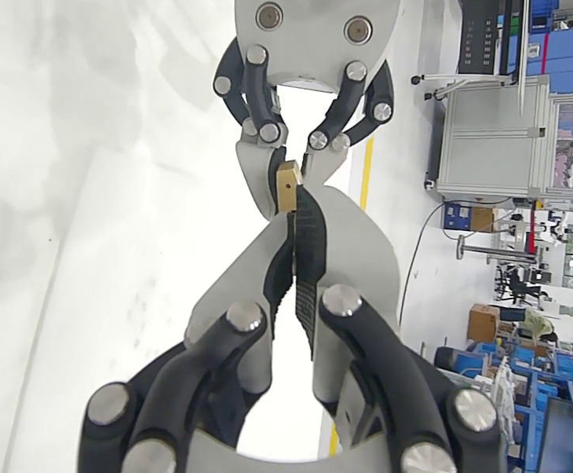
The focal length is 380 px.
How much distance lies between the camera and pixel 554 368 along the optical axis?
17.283 ft

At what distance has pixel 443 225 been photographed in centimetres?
382.2

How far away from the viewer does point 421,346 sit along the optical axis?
3.729 metres

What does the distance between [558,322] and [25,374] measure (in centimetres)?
734.0

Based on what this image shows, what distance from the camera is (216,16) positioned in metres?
0.330

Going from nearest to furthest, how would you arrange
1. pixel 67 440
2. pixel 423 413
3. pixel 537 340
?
pixel 423 413, pixel 67 440, pixel 537 340

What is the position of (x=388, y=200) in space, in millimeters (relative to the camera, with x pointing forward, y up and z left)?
(2600, 260, -730)

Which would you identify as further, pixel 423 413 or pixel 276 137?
pixel 276 137

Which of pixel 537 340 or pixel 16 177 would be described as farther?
pixel 537 340

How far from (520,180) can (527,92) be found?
68.4 centimetres

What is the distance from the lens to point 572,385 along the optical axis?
455.4 cm

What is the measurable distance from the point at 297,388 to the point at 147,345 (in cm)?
26.6

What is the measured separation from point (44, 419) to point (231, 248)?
21.2cm

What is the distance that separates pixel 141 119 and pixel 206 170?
0.258 ft

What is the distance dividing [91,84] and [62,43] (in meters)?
0.032

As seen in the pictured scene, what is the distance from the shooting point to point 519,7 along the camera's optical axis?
8.130 feet

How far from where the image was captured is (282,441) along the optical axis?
0.509m

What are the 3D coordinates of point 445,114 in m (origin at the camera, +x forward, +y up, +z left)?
(3.429, 1.155, -1.519)

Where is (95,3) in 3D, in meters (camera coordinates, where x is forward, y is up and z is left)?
(0.246, 0.167, 0.136)

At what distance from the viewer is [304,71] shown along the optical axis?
0.170 metres

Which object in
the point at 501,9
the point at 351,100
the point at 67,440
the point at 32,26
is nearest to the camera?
the point at 351,100

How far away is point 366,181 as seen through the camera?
2.308 m
